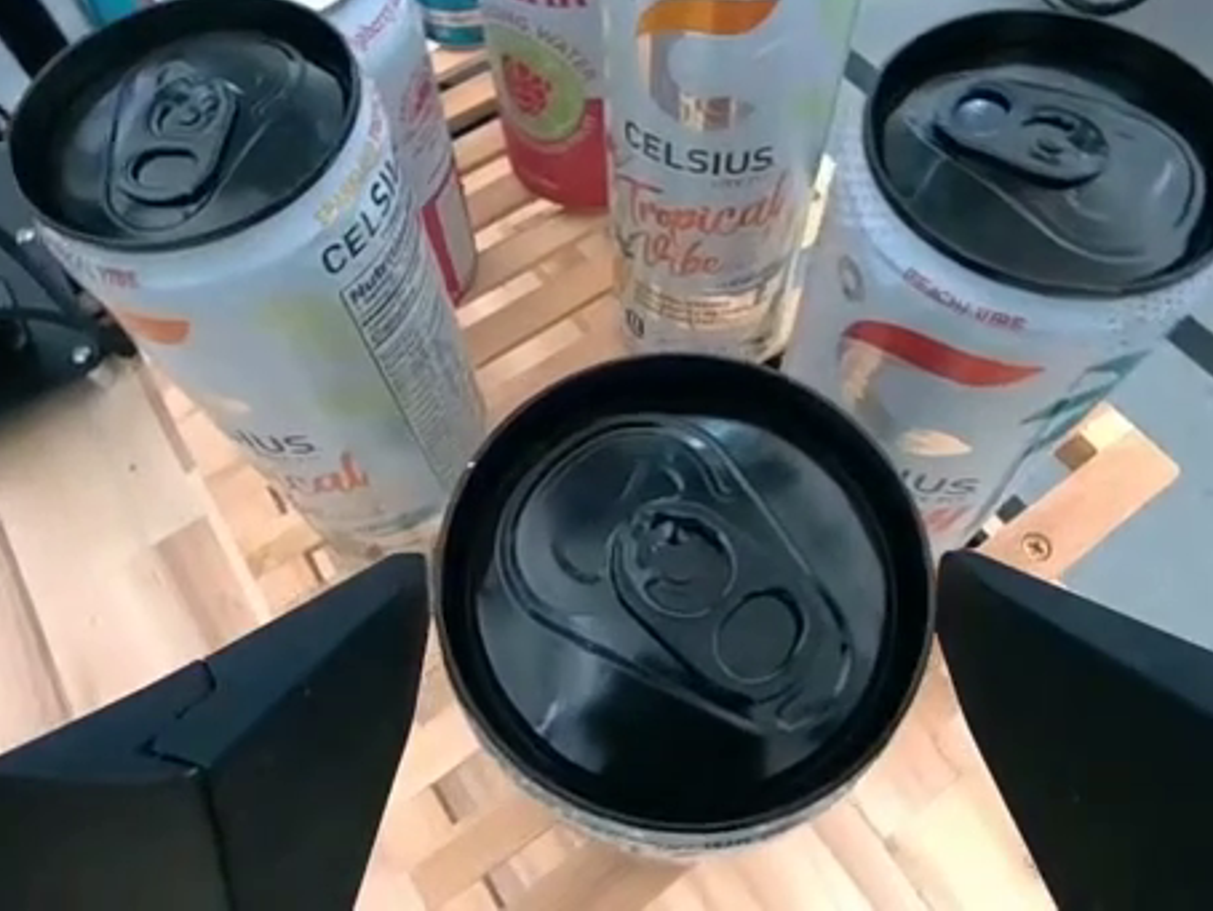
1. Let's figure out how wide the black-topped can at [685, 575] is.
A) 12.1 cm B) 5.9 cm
B) 5.9 cm
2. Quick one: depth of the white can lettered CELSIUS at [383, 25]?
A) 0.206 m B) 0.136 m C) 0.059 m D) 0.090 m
A) 0.206 m
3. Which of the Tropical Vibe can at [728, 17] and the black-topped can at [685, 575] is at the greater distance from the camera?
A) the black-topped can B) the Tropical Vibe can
B) the Tropical Vibe can
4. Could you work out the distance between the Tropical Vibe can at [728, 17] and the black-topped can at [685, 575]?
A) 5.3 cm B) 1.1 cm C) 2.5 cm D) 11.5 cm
D) 11.5 cm
